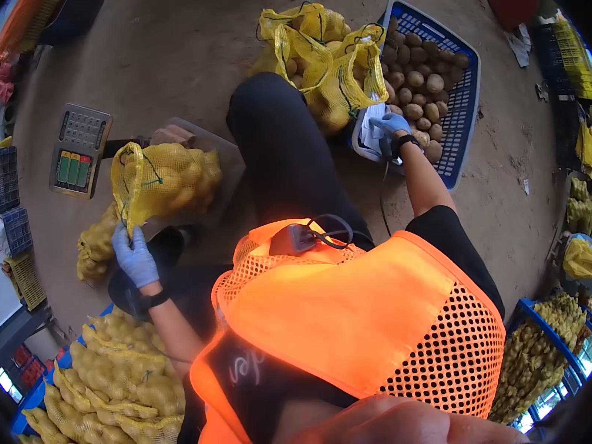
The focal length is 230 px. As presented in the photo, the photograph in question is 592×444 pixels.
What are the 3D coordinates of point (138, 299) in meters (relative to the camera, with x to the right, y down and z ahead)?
(-0.307, 0.159, 0.351)

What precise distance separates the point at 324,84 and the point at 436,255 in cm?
42.9

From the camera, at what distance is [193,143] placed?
677mm

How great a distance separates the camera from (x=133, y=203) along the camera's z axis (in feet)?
1.097

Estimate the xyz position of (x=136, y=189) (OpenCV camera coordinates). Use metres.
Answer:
(-0.284, -0.056, 0.330)

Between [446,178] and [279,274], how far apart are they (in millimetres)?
605

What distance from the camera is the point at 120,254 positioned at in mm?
339

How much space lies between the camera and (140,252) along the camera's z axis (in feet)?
1.162

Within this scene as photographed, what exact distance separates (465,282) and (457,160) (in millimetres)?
537

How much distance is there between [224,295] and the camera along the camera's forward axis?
282mm

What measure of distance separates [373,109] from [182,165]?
0.539 meters

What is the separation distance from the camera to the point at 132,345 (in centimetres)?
52.8

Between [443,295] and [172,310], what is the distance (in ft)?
1.419

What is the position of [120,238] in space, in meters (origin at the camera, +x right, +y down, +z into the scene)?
(-0.334, 0.035, 0.342)

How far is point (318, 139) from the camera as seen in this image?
0.377 meters

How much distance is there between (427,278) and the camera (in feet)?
0.544

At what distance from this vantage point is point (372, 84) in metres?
0.417
